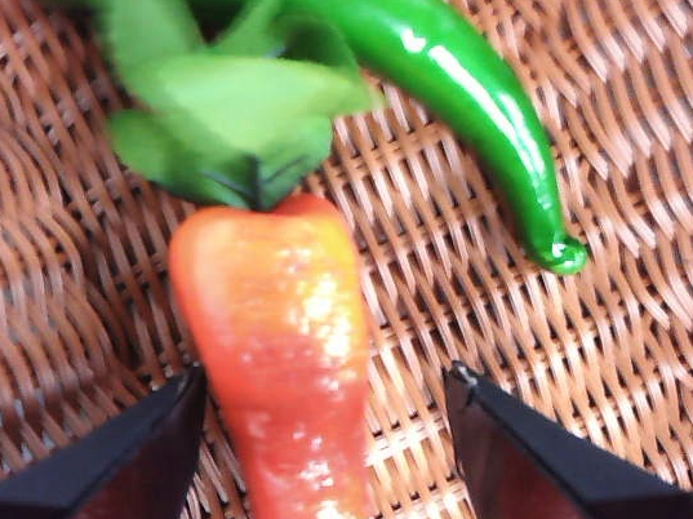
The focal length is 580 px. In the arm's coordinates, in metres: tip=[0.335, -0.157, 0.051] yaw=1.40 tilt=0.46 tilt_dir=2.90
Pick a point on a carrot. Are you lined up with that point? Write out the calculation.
Carrot: pixel (279, 366)
Spot straight below the gripper: (327, 389)
Error right in the image ≈ -0.011 m
Error up in the image ≈ 0.008 m
Image right, in the arm's axes = (cos(yaw), sin(yaw)) = (cos(1.40), sin(1.40)) = (0.170, 0.985)
Image up, in the arm's axes = (-sin(yaw), cos(yaw)) = (-0.985, 0.170)
Move = error right × image right + error up × image up = -0.011 × (0.170, 0.985) + 0.008 × (-0.985, 0.170) = (-0.010, -0.009) m
New position = tip + move = (0.335, -0.157) + (-0.010, -0.009) = (0.325, -0.166) m
Length of the move = √((-0.010)² + (-0.009)²) = 0.013 m
Lined up (within 0.02 m)? 0.013 < 0.02, so yes
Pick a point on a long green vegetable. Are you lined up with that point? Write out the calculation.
Long green vegetable: pixel (447, 70)
Spot straight below the gripper: (327, 389)
Error right in the image ≈ 0.027 m
Error up in the image ≈ 0.074 m
Image right, in the arm's axes = (cos(yaw), sin(yaw)) = (cos(1.40), sin(1.40)) = (0.170, 0.985)
Image up, in the arm's axes = (-sin(yaw), cos(yaw)) = (-0.985, 0.170)
Move = error right × image right + error up × image up = 0.027 × (0.170, 0.985) + 0.074 × (-0.985, 0.170) = (-0.068, 0.039) m
New position = tip + move = (0.335, -0.157) + (-0.068, 0.039) = (0.267, -0.118) m
Length of the move = √((-0.068)² + 0.039²) = 0.078 m
Lined up (within 0.02 m)? 0.078 ≥ 0.02, so no
